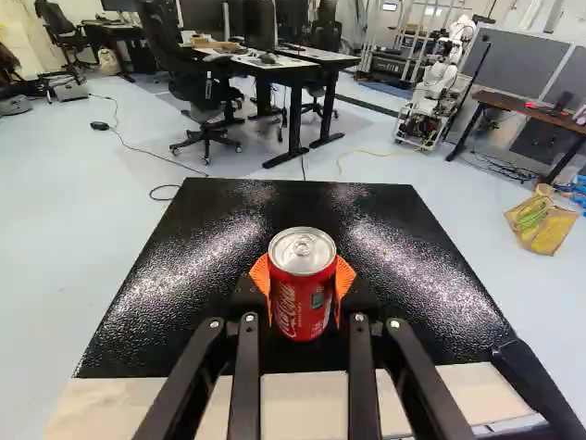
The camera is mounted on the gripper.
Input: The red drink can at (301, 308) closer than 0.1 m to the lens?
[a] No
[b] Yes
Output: a
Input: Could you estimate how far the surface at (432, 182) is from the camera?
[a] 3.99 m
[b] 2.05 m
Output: b
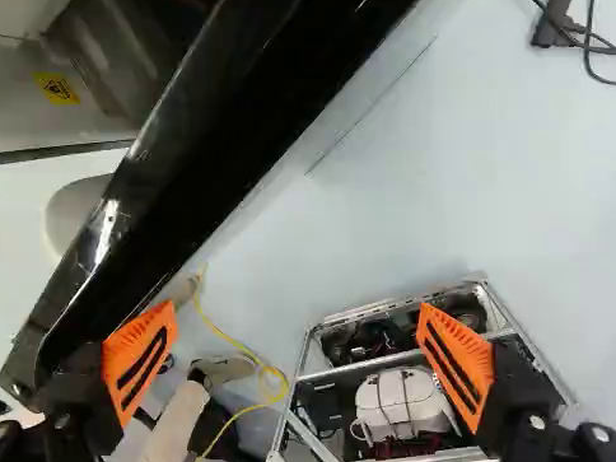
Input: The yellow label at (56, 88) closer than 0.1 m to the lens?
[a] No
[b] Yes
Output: a
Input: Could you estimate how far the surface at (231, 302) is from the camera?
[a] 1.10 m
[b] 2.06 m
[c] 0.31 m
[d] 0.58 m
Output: a
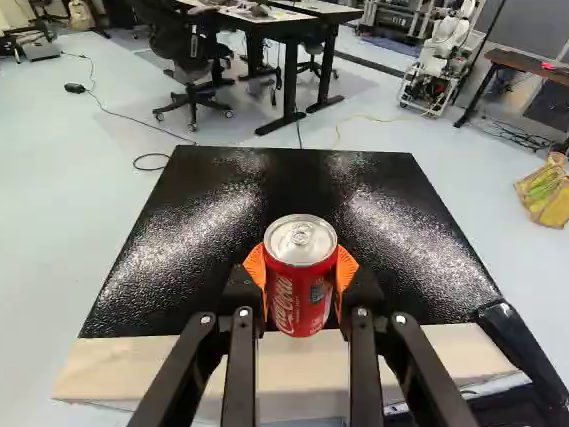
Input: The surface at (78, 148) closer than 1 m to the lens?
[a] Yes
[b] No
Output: b
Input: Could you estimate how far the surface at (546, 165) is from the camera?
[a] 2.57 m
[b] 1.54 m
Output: b
